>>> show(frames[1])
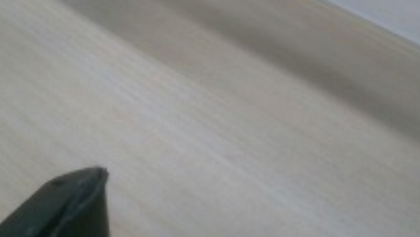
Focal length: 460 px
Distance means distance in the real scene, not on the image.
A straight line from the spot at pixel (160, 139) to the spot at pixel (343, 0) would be 8.4 centimeters long.
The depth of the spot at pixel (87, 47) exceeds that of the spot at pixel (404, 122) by 2.7 centimeters.
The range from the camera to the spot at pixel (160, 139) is 14.7 centimeters.
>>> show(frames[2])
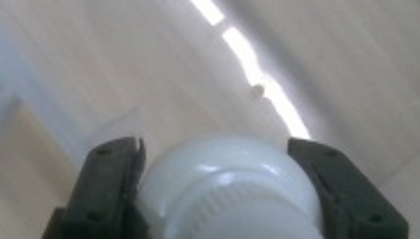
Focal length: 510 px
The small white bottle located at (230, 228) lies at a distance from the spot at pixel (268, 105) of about 17.5 centimeters.
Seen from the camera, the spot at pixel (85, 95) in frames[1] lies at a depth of 15.8 centimeters.
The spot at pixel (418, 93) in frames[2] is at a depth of 25.3 centimeters.
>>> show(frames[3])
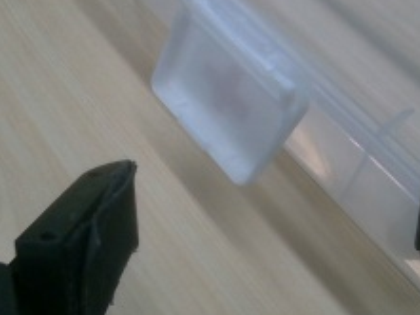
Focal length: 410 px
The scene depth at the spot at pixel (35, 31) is 28.3 centimeters.
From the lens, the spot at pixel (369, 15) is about 25.0 centimeters away.
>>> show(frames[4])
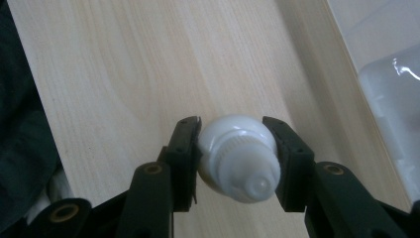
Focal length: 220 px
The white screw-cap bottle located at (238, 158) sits 7.2 centimeters from the camera.
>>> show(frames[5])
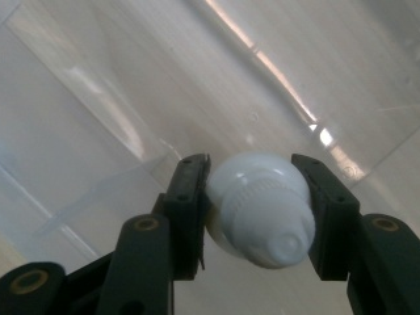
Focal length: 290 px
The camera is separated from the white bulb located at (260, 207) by 7.2 centimeters.
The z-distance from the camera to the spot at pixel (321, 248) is 7.6 centimeters.
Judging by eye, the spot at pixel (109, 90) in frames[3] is 26.0 centimeters from the camera.
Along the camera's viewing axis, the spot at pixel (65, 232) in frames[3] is 7.0 centimeters out.
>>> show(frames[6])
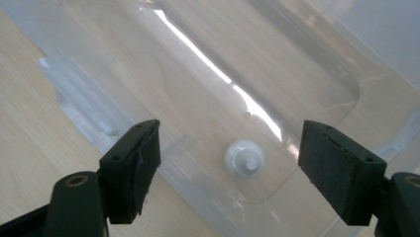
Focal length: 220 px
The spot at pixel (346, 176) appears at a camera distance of 7.2 centimeters.
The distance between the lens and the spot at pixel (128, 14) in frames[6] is 23.0 centimeters.
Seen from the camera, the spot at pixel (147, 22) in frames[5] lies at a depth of 16.6 centimeters.
